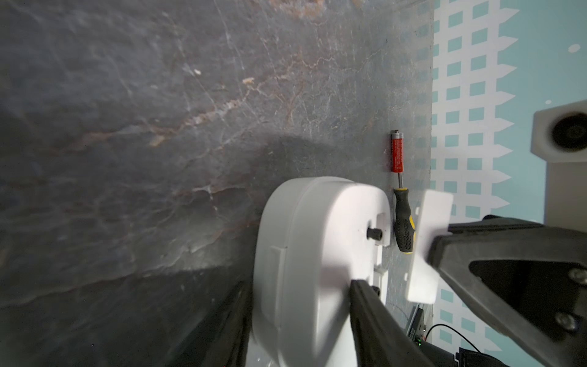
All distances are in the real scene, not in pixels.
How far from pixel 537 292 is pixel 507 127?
1.820 feet

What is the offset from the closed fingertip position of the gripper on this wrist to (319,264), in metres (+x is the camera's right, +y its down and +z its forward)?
(0.010, -0.017, -0.010)

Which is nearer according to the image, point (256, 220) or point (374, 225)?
point (256, 220)

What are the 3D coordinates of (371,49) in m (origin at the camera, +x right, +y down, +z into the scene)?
(0.077, -0.123, 0.209)

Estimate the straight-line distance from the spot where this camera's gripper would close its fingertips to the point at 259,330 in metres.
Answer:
0.03

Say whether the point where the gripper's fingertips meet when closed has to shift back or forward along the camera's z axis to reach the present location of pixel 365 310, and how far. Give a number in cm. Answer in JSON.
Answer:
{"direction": "back", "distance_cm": 1.9}

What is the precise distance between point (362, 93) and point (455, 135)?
0.51 meters

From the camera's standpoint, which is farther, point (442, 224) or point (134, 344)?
point (442, 224)

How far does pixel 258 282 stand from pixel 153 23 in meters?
0.10

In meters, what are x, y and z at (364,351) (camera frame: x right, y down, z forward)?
(0.023, 0.054, 0.069)

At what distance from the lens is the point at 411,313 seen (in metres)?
0.40

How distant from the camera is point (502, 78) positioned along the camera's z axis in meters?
0.49

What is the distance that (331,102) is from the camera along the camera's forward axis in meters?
0.15

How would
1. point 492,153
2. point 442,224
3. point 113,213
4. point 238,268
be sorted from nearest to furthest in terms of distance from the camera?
point 113,213 → point 238,268 → point 442,224 → point 492,153

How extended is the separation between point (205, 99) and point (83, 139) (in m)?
0.04

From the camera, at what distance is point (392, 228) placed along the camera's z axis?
0.29 meters

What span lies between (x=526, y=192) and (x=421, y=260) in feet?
1.93

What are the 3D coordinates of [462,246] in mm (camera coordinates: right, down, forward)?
(90, 35, 112)

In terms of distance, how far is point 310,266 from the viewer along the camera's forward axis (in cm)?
8.7

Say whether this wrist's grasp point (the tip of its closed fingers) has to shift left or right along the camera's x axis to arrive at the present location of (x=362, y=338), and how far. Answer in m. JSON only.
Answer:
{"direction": "right", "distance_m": 0.023}

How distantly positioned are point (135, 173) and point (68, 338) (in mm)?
44

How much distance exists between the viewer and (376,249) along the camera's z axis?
0.442 feet

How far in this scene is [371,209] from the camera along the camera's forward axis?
12.2cm

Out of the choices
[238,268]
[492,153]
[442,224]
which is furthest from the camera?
[492,153]

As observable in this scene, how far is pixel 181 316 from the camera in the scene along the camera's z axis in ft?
0.25

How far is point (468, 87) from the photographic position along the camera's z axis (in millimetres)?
532
